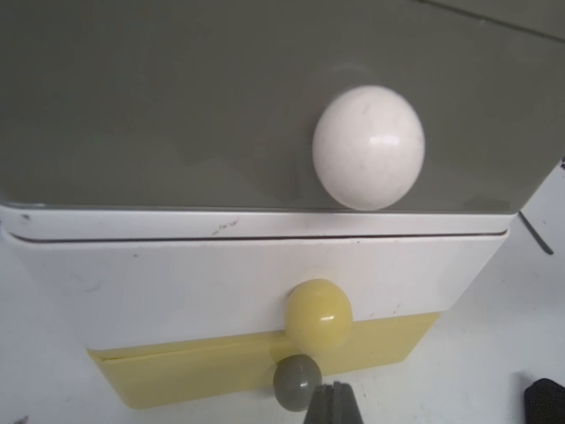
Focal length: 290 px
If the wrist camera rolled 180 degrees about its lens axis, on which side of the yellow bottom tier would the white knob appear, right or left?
left
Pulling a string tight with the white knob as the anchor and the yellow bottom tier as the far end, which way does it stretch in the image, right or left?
left
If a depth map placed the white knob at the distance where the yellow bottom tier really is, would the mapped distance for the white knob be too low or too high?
too high
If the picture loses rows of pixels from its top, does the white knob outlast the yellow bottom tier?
no
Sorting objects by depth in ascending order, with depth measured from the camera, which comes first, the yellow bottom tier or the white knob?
the white knob
